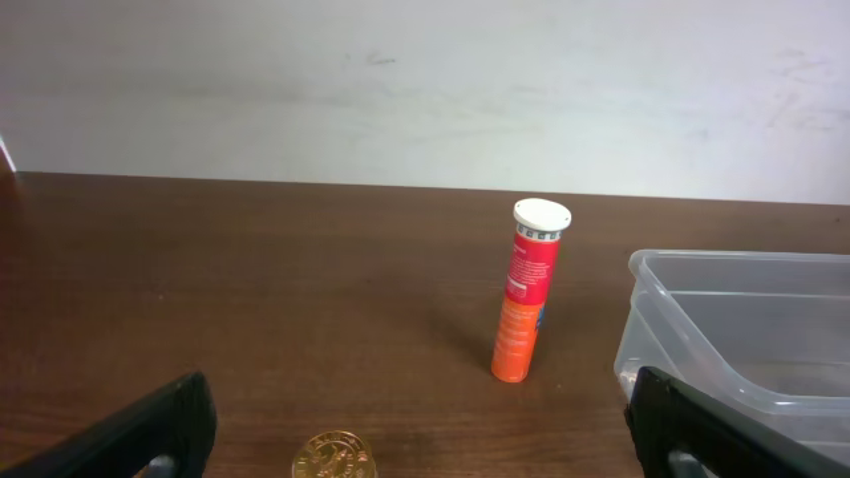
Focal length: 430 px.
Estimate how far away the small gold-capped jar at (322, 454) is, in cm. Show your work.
Physical size ≈ 4.5 cm
Endpoints: (296, 454), (371, 454)
Size in pixels = 371 − 296 = 75 px
Depth = focal length × physical size / size in pixels = 430 × 4.5 / 75 = 25.8 cm
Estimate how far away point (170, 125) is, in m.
0.583
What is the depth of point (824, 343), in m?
0.337
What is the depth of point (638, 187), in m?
0.636
